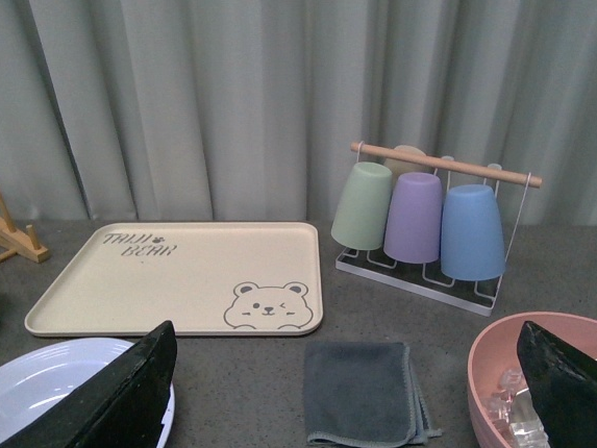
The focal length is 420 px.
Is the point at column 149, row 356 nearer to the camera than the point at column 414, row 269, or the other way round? the point at column 149, row 356
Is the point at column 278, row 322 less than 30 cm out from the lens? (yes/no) no
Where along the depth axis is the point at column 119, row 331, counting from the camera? approximately 51.8 cm
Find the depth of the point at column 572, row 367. approximately 8.0 cm
